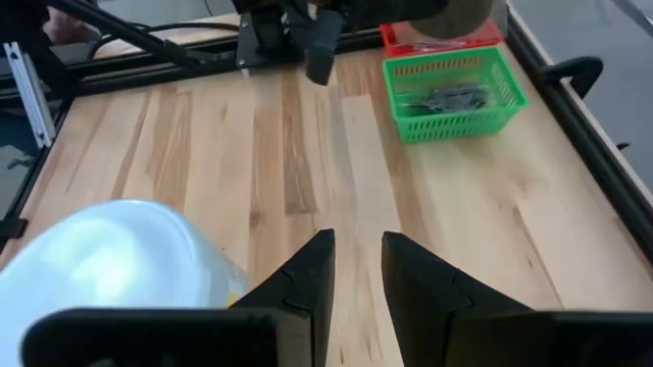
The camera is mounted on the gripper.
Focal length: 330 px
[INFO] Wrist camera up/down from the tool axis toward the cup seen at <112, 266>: Down
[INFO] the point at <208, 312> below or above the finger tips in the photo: Below
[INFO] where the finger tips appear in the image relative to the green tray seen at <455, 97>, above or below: Below
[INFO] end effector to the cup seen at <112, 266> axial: 3.2 cm
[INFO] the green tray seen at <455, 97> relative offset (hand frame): Right 14.1 cm, up 1.6 cm and forward 30.9 cm
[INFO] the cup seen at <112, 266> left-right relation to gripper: Left
